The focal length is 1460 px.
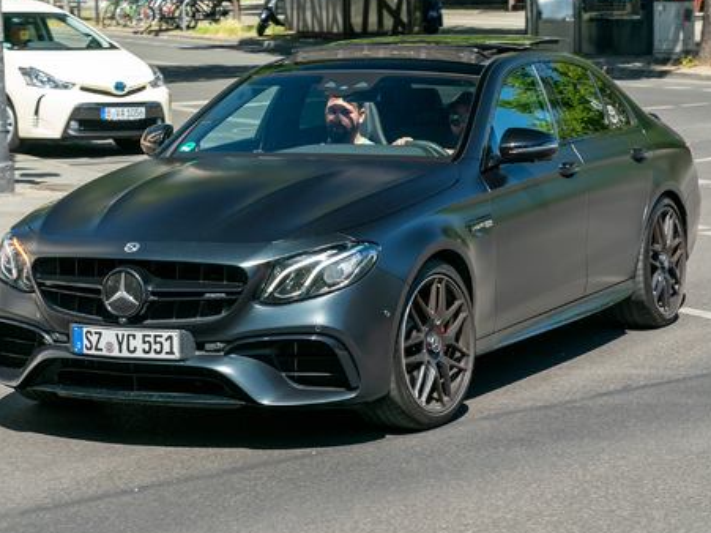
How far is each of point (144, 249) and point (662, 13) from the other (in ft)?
84.7

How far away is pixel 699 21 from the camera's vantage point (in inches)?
1609

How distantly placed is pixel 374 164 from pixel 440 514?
179 centimetres

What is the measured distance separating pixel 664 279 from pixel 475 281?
2182 millimetres

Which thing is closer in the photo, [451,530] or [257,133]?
[451,530]

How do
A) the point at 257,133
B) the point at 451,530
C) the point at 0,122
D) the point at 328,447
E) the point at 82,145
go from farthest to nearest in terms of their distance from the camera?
the point at 82,145 → the point at 0,122 → the point at 257,133 → the point at 328,447 → the point at 451,530

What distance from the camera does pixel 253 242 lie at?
5242 mm

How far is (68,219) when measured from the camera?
5.68 meters

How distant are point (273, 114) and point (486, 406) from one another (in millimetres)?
1645

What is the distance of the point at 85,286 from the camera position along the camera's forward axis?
213 inches

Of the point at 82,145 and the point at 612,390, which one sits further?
the point at 82,145

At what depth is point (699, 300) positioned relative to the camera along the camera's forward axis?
8624 mm

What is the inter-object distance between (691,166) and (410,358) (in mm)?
3178

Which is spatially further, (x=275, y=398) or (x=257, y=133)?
(x=257, y=133)

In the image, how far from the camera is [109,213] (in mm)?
5613

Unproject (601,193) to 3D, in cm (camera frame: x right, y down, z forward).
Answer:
(119, -35, 706)

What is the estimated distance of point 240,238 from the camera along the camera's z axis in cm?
527

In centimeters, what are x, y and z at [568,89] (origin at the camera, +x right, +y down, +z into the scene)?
(105, -88, 723)

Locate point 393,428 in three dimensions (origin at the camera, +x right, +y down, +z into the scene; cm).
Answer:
(15, 63, 570)

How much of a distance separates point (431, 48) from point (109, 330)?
233cm

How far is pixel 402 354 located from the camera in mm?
5512

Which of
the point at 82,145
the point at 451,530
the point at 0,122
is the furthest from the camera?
the point at 82,145

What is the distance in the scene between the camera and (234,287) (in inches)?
205
